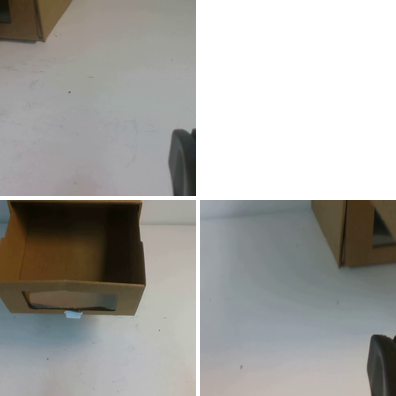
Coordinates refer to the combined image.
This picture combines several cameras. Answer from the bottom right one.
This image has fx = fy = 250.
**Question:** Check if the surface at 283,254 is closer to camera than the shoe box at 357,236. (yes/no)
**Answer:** no

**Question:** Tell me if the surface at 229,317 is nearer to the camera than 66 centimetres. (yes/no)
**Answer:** yes

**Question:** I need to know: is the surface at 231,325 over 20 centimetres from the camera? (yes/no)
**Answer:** yes

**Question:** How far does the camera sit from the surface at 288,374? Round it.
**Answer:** Estimated at 28 centimetres.

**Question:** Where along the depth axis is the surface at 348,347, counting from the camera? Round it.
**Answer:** Estimated at 30 centimetres.

